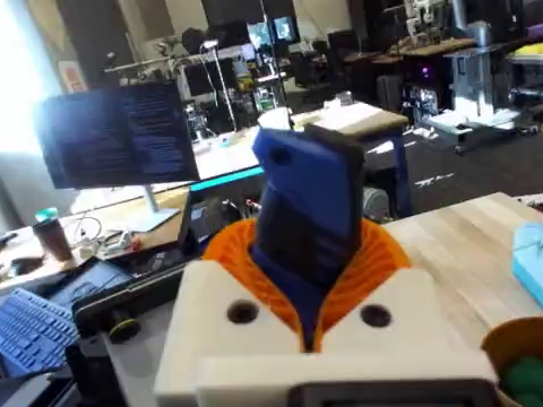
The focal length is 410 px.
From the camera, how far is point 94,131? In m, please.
1.55
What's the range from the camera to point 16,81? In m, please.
2.99
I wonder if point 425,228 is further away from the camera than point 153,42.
Nope.
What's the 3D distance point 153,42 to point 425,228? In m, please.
5.18
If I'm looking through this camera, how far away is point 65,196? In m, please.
3.10
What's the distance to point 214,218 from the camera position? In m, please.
2.65
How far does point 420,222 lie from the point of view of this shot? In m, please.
0.94
